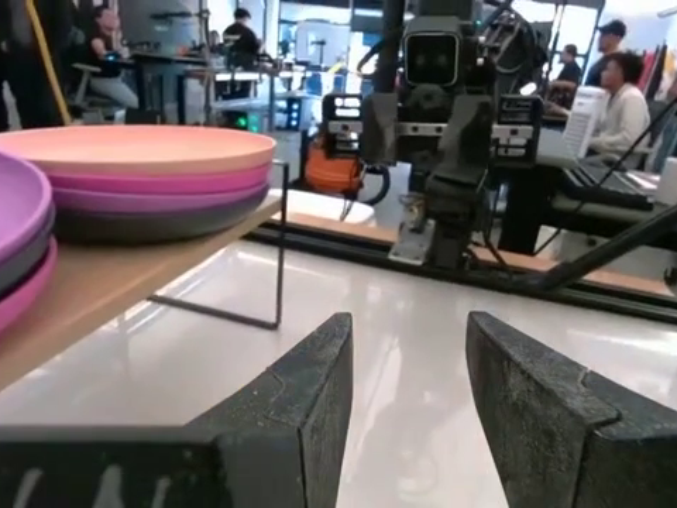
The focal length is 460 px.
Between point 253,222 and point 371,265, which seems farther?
point 371,265

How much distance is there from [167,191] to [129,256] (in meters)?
0.050

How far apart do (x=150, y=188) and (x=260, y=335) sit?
254mm

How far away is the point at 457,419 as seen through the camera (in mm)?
393

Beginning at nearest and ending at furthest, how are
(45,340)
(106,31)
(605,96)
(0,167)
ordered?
(45,340)
(0,167)
(605,96)
(106,31)

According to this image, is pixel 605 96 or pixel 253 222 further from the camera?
pixel 605 96

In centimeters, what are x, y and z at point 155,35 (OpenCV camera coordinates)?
(-150.5, -180.2, 386.4)

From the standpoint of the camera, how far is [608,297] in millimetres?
621

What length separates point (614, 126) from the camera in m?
2.912

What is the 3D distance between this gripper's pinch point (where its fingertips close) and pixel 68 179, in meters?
0.231

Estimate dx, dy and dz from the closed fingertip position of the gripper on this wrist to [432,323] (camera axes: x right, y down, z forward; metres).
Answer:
(0.095, 0.063, 0.428)

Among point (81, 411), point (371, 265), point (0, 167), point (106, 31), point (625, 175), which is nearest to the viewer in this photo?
point (0, 167)

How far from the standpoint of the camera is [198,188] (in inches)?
11.20

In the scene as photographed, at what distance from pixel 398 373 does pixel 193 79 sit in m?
4.267

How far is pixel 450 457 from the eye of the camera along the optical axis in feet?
1.158

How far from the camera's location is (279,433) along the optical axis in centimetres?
5.6

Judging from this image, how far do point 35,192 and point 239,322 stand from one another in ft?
0.989

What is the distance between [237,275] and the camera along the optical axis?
0.609m

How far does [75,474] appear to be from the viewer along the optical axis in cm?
3.6

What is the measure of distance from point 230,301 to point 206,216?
263 mm

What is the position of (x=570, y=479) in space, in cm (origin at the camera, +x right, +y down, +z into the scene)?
(3.1, 3.0, 5.8)

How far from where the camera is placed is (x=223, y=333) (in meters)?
0.487

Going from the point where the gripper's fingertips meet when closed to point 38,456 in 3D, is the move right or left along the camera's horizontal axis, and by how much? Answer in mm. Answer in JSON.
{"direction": "left", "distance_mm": 40}

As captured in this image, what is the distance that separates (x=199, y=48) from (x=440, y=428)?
4.403 meters

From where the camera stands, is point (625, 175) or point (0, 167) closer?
point (0, 167)

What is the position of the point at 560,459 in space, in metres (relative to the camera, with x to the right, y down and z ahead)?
(0.031, 0.028, 0.061)

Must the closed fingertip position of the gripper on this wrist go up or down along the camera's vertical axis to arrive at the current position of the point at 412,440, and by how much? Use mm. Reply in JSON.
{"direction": "down", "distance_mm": 133}
